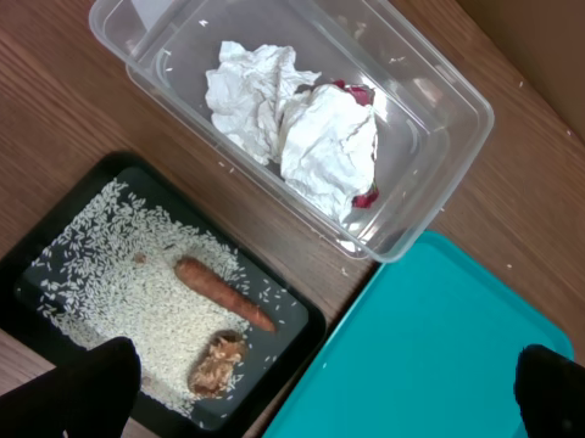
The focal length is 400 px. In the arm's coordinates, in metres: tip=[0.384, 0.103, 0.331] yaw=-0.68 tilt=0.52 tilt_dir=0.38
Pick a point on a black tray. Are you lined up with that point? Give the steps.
Black tray: at (9, 292)
Spot straight below the gripper: (241, 249)
Error right in the picture ≈ -0.212 m
Error up in the picture ≈ -0.039 m
Picture right, in the arm's axes = (cos(yaw), sin(yaw)) = (cos(-0.68), sin(-0.68)) = (0.778, -0.629)
Picture up, in the arm's axes = (-sin(yaw), cos(yaw)) = (0.629, 0.778)
Move = error right · picture right + error up · picture up = -0.212 · (0.778, -0.629) + (-0.039) · (0.629, 0.778) = (-0.189, 0.103) m
Target = tip + move = (0.384, 0.103) + (-0.189, 0.103) = (0.195, 0.206) m
Length of the move = √((-0.189)² + 0.103²) = 0.215 m
Lined up (within 0.02 m)? 0.215 ≥ 0.02, so no
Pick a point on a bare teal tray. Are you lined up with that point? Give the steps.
Bare teal tray: at (410, 375)
Spot straight below the gripper: (241, 249)
Error right in the picture ≈ 0.196 m
Error up in the picture ≈ -0.152 m
Picture right, in the arm's axes = (cos(yaw), sin(yaw)) = (cos(-0.68), sin(-0.68)) = (0.778, -0.629)
Picture up, in the arm's axes = (-sin(yaw), cos(yaw)) = (0.629, 0.778)
Move = error right · picture right + error up · picture up = 0.196 · (0.778, -0.629) + (-0.152) · (0.629, 0.778) = (0.057, -0.242) m
Target = tip + move = (0.384, 0.103) + (0.057, -0.242) = (0.441, -0.139) m
Length of the move = √(0.057² + (-0.242)²) = 0.249 m
Lined up (within 0.02 m)? 0.249 ≥ 0.02, so no
